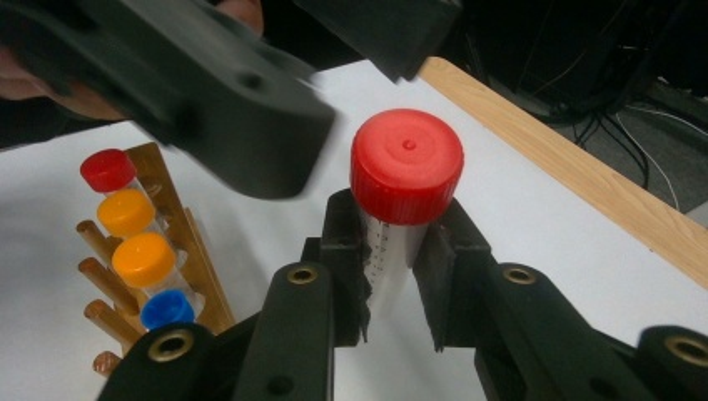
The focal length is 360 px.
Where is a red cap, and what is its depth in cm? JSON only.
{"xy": [406, 146], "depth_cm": 5.6}
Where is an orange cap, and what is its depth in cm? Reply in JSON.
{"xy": [144, 256], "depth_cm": 14.4}
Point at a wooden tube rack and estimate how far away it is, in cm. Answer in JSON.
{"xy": [116, 318], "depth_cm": 19.2}
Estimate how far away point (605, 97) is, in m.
1.439
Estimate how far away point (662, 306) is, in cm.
27.2
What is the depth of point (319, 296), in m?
0.063
